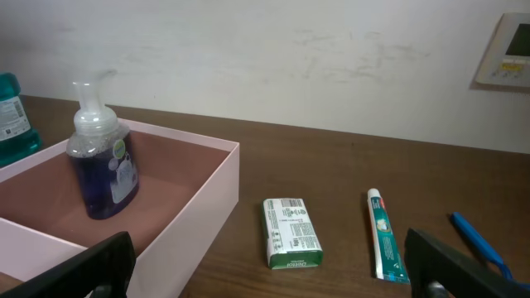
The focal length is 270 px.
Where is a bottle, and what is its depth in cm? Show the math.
Position in the image: (98, 147)
Edge pixels: (86, 81), (113, 214)
Size in pixels = √((113 − 86)² + (214 − 81)²) = 136 px
Physical size ≈ 16.2 cm
Distance from the camera = focal length × physical size ÷ size in pixels = 270 × 16.2 ÷ 136 = 32.2 cm
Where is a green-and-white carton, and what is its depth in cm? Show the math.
Position in the image: (293, 245)
Edge pixels: (266, 235), (313, 230)
Size in pixels = √((313 − 266)² + (235 − 230)²) = 47 px
Physical size ≈ 5.3 cm
Distance from the camera = focal length × physical size ÷ size in pixels = 270 × 5.3 ÷ 47 = 30.4 cm
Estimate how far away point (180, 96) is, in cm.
64.2
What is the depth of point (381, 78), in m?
0.56
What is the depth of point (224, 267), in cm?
28.4
